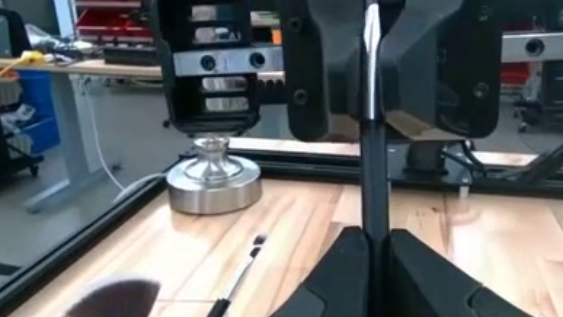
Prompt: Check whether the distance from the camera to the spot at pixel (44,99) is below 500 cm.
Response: Yes.

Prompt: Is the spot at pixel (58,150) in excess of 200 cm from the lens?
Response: Yes.

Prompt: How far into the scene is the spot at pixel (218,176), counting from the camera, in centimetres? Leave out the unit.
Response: 64.0

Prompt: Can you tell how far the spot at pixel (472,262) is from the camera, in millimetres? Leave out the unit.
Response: 474

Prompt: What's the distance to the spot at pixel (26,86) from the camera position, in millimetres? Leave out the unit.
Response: 3438

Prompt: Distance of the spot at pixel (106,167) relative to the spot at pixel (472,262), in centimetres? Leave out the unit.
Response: 311.0

